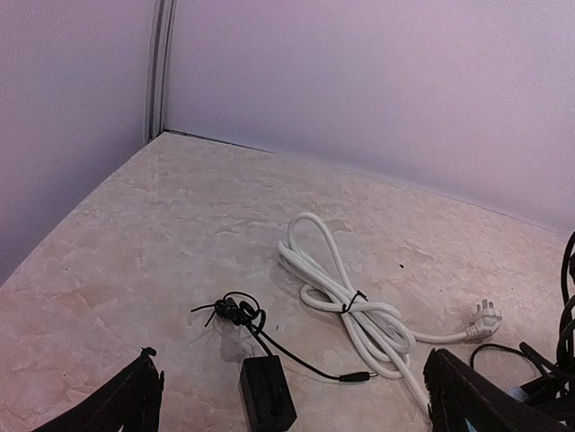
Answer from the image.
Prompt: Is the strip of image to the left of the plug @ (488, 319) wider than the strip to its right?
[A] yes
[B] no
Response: [A]

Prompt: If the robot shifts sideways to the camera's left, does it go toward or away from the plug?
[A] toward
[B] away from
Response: [B]

